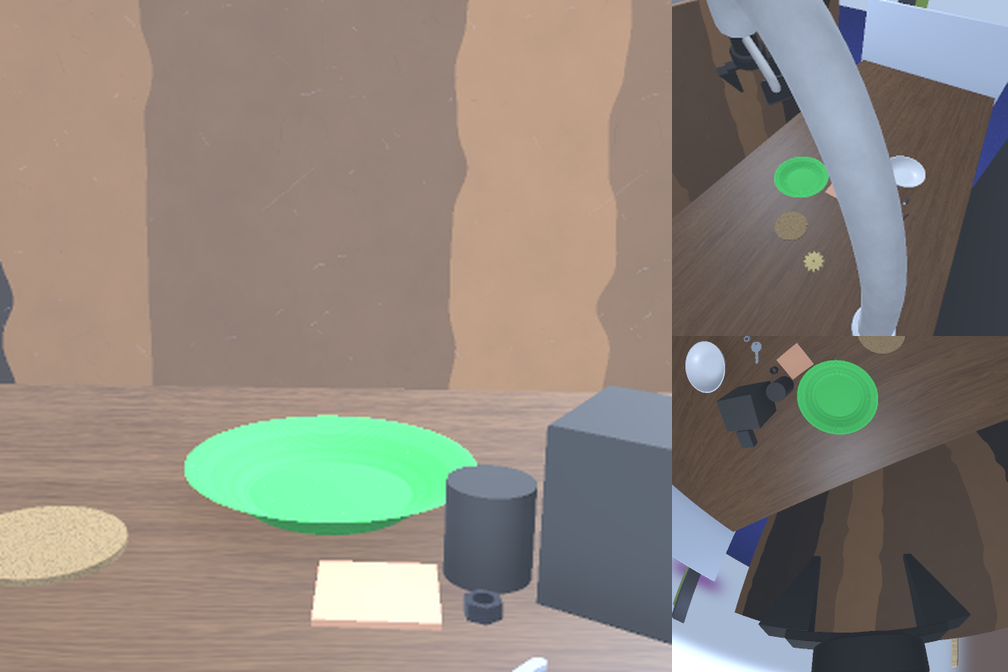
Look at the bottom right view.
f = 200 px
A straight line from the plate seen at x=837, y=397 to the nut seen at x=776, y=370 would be 14.3 cm long.
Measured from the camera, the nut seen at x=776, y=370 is 32.5 cm away.
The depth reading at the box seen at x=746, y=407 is 31.8 cm.
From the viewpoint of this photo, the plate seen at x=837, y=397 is 36.7 cm away.
